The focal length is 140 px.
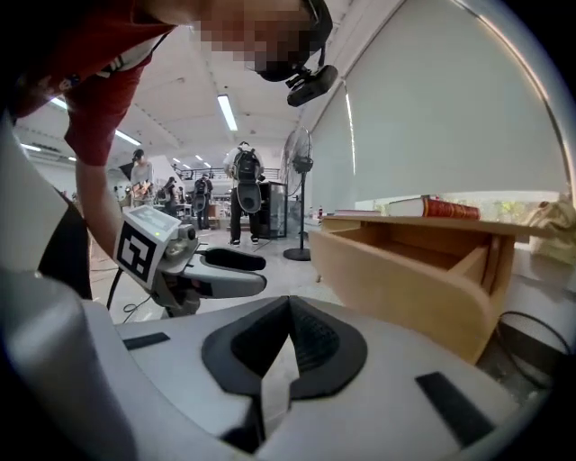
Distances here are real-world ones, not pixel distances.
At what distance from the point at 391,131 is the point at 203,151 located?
5320 millimetres

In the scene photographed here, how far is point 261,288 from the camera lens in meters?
0.142

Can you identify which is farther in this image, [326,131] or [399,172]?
[326,131]

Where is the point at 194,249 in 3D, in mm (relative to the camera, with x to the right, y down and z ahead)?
(-121, 27, 152)

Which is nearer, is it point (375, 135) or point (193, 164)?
point (375, 135)

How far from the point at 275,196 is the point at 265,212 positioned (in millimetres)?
364

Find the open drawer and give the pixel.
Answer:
(405, 271)

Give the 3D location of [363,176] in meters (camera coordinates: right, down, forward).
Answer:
(0.827, -0.595, 1.378)

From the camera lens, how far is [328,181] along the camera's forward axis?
230.1 centimetres

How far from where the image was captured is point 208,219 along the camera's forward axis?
10.740 feet

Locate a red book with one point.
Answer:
(450, 208)

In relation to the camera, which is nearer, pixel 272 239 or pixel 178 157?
pixel 272 239

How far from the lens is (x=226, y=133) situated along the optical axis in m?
3.161

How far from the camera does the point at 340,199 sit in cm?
192.5

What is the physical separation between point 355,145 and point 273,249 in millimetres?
1684

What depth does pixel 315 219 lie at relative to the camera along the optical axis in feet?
8.266

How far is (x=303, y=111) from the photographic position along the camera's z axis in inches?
97.79

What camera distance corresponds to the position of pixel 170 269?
112 mm

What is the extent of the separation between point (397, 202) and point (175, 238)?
1324mm
